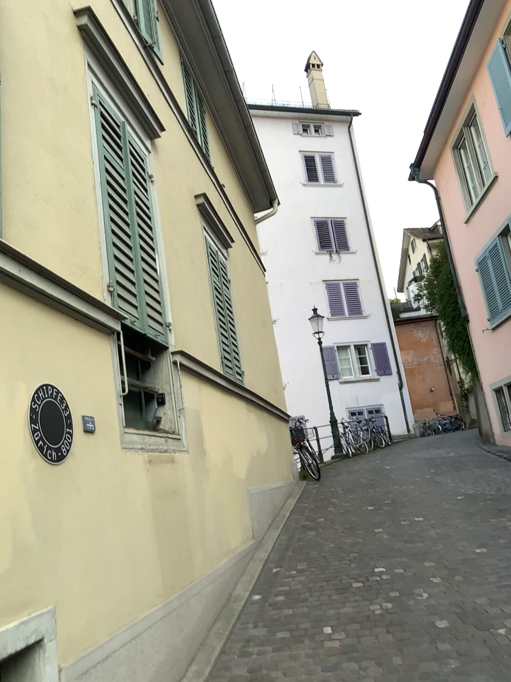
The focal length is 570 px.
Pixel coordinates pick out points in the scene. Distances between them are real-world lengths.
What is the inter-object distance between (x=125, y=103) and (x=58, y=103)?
1.27 m

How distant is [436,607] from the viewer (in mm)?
3830

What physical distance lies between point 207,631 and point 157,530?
36.1 inches

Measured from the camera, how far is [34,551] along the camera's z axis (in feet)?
7.09

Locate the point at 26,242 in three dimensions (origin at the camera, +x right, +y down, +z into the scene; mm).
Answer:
(-1021, -429, 2533)

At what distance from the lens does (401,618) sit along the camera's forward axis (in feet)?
12.2

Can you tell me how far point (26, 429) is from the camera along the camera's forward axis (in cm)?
227

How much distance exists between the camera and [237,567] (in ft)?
15.8

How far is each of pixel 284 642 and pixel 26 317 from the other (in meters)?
2.58

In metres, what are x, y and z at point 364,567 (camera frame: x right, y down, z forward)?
(0.91, 1.92, 4.80)

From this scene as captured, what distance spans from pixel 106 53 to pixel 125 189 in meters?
0.98

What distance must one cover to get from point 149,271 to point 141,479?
1648 mm

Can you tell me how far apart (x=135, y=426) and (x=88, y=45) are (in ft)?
8.21

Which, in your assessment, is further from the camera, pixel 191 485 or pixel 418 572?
pixel 418 572

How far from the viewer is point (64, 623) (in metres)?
2.23

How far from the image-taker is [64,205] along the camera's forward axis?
300 centimetres

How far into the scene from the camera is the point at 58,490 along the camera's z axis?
7.87ft

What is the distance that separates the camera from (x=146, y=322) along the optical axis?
4051 mm

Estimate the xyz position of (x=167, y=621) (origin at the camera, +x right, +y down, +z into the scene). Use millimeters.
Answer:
(-486, 1540, 3123)
